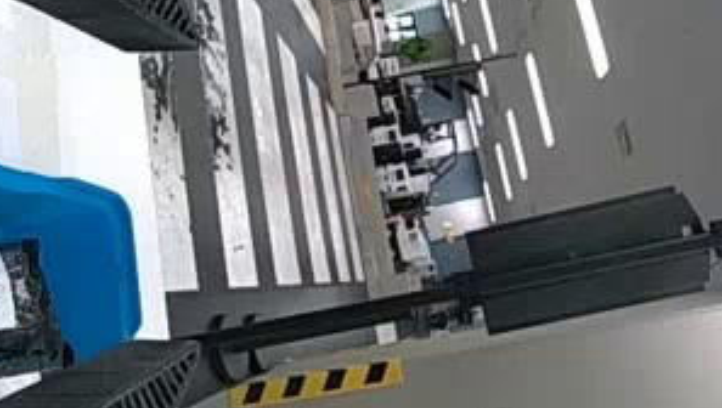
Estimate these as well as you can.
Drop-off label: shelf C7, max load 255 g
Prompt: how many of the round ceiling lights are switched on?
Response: The ceiling lights are long strips, not round, and the ones in view look lit.

Prompt: How far does the camera sit from the point at (x=61, y=365)? Tell me briefly.
Response: 0.43 m, roughly.

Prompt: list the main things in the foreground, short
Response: blue bin, gripper fingers, black pole, yellow and black striped tape

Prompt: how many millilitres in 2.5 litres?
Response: 2500 millilitres

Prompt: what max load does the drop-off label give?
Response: The label gives a max load of 255 g.

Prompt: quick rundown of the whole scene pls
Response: The view is turned sideways in a large indoor workspace, with dark gripper fingers at the left edge. A blue bin with something black and white in it sits on a white surface at the left. Beyond it are a floor with white crosswalk-style stripes, a black pole and some cluttered workstations.

